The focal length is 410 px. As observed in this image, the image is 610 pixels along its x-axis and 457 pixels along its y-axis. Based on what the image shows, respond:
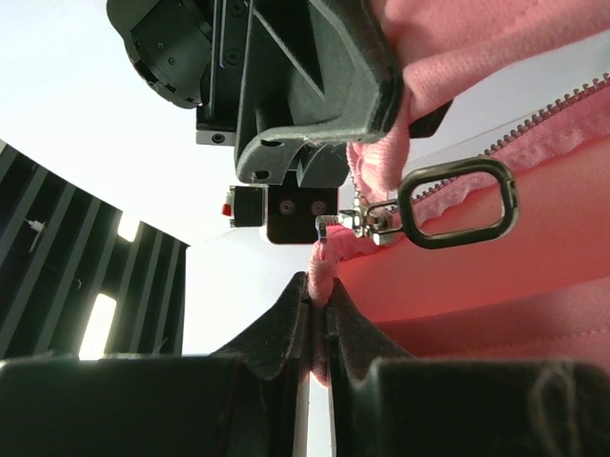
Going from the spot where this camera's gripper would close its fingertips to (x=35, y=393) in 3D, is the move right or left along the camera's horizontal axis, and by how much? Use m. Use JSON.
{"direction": "left", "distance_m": 0.026}

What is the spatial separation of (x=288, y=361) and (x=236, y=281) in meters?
0.940

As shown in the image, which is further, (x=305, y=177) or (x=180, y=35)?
(x=180, y=35)

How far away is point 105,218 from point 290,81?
3473 millimetres

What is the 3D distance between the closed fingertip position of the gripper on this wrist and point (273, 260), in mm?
821

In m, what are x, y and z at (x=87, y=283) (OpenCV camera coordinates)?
(-1.537, 0.389, 2.968)

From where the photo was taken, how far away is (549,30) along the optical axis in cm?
6.4

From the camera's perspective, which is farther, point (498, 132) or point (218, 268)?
point (218, 268)

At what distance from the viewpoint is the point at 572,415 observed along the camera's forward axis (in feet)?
0.097

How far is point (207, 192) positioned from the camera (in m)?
0.930

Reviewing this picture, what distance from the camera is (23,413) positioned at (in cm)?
3.2

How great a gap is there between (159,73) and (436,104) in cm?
19.5

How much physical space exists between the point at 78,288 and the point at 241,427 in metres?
3.324

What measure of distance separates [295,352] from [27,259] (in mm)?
3214

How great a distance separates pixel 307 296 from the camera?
0.118m

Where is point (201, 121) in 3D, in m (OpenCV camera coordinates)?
(-0.046, -0.048, 0.187)

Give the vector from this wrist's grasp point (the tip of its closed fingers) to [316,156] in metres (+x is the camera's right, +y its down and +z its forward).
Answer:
(0.000, -0.049, 0.023)

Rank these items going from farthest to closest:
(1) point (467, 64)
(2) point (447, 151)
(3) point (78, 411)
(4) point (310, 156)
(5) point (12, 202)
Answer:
(5) point (12, 202) > (2) point (447, 151) > (4) point (310, 156) > (1) point (467, 64) > (3) point (78, 411)

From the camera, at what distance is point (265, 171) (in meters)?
0.186

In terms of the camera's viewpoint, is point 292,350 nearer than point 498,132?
Yes

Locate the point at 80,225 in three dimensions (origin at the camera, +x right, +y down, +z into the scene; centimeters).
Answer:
(-164.2, -2.4, 308.2)

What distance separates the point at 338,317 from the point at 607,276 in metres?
0.097

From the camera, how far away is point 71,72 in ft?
2.263

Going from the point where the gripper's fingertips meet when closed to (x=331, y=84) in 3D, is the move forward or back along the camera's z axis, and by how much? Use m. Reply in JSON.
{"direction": "back", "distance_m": 0.042}

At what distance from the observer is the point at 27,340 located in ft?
8.402

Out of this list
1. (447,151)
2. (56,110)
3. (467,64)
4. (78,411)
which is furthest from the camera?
(447,151)

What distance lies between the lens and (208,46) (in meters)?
0.222
